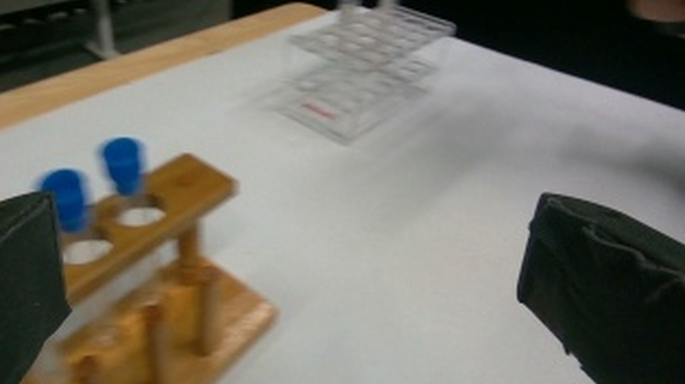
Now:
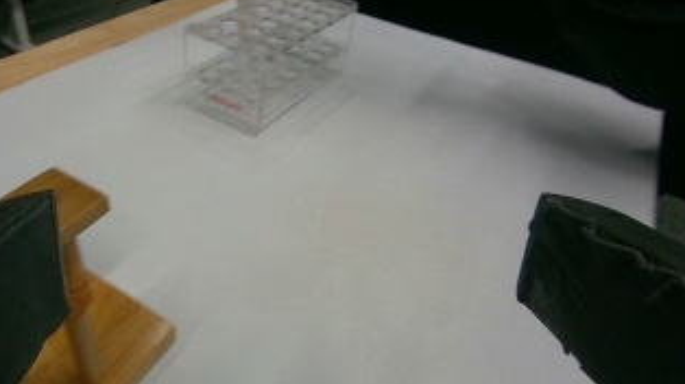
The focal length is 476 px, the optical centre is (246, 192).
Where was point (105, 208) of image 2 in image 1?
[232, 193]
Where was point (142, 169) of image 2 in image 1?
[241, 166]
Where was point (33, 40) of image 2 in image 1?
[117, 47]
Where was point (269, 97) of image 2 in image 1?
[362, 109]
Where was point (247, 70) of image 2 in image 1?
[346, 82]
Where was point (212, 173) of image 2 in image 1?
[306, 176]
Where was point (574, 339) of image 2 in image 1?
on the gripper
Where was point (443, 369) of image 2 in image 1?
[536, 381]
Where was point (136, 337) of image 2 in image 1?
[243, 314]
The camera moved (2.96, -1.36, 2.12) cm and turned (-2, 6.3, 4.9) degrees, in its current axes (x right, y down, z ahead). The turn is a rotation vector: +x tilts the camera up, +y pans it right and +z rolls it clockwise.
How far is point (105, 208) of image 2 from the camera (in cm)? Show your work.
Same point in image 1: (232, 193)
Lens distortion: small
Corrected for the turn = (232, 193) rotated by (2, -6.3, -4.9) degrees = (179, 180)
Disparity in x = 179 − 105 = 74 px
Pixels from centre = 179 − 246 = -67 px
Depth = (focal length × move right − pixels from centre × move ahead) / disparity = (476 × 2.96 − (-67) × 2.12) / 74 = (1408.96 − (-142.04)) / 74 = 1551 / 74 = 21.0 cm
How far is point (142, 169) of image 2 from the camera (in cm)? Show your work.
Same point in image 1: (241, 166)
Lens distortion: small
Corrected for the turn = (241, 166) rotated by (2, -6.3, -4.9) degrees = (185, 152)
Disparity in x = 185 − 142 = 43 px
Pixels from centre = 185 − 246 = -61 px
Depth = (focal length × move right − pixels from centre × move ahead) / disparity = (476 × 2.96 − (-61) × 2.12) / 43 = (1408.96 − (-129.32)) / 43 = 1538.28 / 43 = 35.8 cm
